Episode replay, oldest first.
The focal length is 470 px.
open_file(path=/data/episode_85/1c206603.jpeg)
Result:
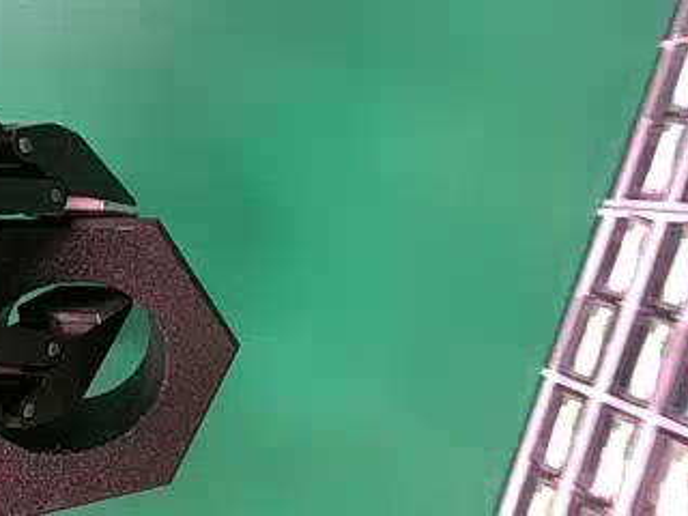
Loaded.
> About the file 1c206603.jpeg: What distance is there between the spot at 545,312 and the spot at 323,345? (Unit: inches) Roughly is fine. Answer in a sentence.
The distance from the spot at 545,312 to the spot at 323,345 is 9 inches.
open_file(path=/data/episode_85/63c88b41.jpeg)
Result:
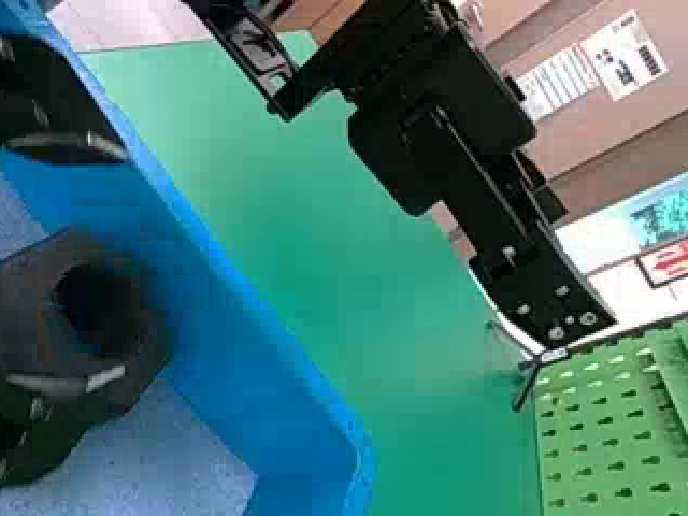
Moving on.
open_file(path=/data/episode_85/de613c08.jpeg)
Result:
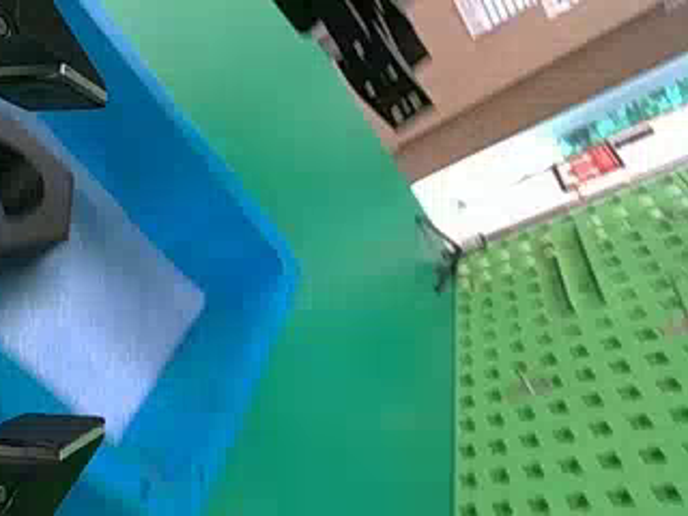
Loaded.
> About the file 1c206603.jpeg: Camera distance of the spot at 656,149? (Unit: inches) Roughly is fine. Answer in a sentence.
The range from the camera to the spot at 656,149 is 17 inches.
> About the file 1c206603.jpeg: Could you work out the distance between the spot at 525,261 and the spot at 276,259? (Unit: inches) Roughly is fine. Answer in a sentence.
Between the spot at 525,261 and the spot at 276,259, the distance is 9 inches.
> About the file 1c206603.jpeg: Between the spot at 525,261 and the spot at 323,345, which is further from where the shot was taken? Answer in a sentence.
Of the spot at 323,345 and the spot at 525,261, the one with the larger depth is the spot at 525,261.
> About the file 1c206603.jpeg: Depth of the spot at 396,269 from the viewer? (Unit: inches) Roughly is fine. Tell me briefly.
The depth at the spot at 396,269 is 13 inches.
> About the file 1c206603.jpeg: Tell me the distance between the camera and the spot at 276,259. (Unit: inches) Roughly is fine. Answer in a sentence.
The z-distance from the camera to the spot at 276,259 is 11 inches.
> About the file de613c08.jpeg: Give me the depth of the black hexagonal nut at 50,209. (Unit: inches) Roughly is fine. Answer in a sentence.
The estimated depth of the black hexagonal nut at 50,209 from the camera is 11 inches.
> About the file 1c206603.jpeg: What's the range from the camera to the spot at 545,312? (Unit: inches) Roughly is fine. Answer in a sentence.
From the lens, the spot at 545,312 is about 17 inches away.
